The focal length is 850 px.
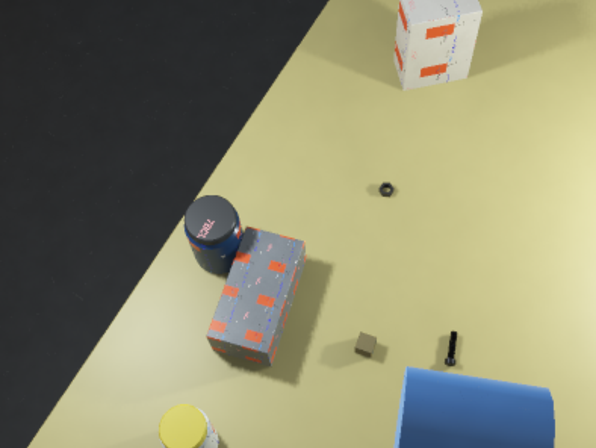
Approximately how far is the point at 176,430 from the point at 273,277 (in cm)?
23.7

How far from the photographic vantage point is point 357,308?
1.191 metres

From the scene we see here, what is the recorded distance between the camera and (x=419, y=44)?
48.51 inches

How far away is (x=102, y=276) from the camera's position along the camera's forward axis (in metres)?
1.961

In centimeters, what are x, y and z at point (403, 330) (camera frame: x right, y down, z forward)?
(14.5, 14.7, 117.5)

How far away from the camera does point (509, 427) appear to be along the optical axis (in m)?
0.530

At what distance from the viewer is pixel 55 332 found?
191.1 cm

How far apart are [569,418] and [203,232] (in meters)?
0.540

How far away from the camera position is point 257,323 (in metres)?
1.120

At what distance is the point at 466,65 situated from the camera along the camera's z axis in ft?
4.295

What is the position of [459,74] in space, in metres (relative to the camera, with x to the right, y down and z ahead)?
(0.255, -0.236, 1.328)

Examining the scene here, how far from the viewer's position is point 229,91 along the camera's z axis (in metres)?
2.156

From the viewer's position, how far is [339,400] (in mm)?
1139

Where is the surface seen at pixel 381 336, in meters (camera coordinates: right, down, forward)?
(0.116, 0.155, 1.173)
